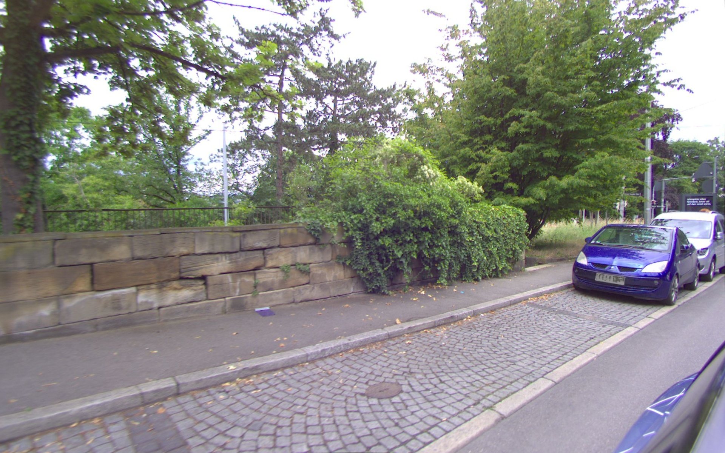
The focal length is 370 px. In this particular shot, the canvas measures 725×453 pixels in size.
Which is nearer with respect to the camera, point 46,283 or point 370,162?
point 46,283

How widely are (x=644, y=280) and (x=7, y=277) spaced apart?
29.8 feet

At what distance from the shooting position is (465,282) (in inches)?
295

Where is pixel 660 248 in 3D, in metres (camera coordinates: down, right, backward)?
(0.49, 5.84, -7.22)

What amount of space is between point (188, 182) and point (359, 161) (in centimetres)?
2497

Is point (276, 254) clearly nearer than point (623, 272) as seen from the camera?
Yes

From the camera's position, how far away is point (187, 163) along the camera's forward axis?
27.7 metres

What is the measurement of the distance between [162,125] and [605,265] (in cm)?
1031

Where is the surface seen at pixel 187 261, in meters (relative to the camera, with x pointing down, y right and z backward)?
(0.46, -2.07, -4.56)

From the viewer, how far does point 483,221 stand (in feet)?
26.5

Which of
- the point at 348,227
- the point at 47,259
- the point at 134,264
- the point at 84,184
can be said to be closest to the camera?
the point at 47,259

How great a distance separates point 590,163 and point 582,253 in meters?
3.98

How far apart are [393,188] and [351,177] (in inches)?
31.2

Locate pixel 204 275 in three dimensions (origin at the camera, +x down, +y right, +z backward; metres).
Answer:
(0.66, -1.97, -4.84)

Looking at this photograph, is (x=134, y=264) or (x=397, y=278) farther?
(x=397, y=278)

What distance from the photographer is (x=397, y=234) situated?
6351 millimetres

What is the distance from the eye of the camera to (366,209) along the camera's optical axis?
19.5 feet

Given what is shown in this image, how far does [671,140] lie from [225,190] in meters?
56.6

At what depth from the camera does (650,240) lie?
881 centimetres

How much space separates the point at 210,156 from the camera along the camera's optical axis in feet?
86.7

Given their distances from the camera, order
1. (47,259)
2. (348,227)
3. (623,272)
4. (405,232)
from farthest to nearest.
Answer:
(623,272) → (405,232) → (348,227) → (47,259)

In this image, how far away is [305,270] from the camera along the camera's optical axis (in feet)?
18.3

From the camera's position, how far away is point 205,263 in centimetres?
469
